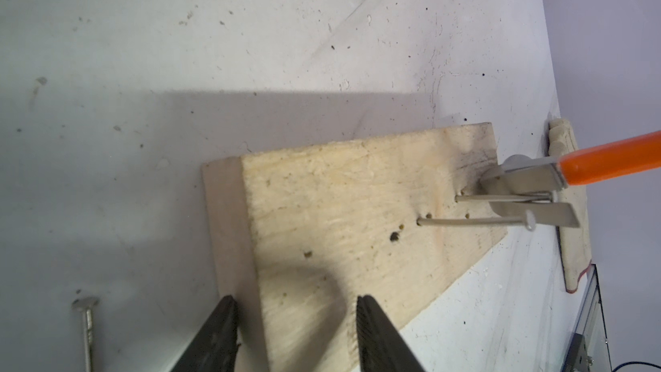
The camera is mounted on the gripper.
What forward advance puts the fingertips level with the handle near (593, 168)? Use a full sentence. Along the gripper's pointing direction, the handle near (593, 168) lies ahead of the fingertips by 61 mm.
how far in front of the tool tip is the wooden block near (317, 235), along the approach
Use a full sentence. The forward offset of the wooden block near (317, 235) from the gripper's fingertips along the gripper's pointing direction is 12 mm.
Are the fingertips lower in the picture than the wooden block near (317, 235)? Yes.
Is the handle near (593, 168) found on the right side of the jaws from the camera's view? yes
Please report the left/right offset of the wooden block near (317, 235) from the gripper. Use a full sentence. I need to move sideways to line up with the wooden block near (317, 235), and the move is 5 mm right.
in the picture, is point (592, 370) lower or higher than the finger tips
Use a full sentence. Point (592, 370) is lower in the picture.
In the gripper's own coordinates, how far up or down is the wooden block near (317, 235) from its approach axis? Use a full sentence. The up/down offset of the wooden block near (317, 235) from the tool axis, in the gripper frame, is 21 mm up.
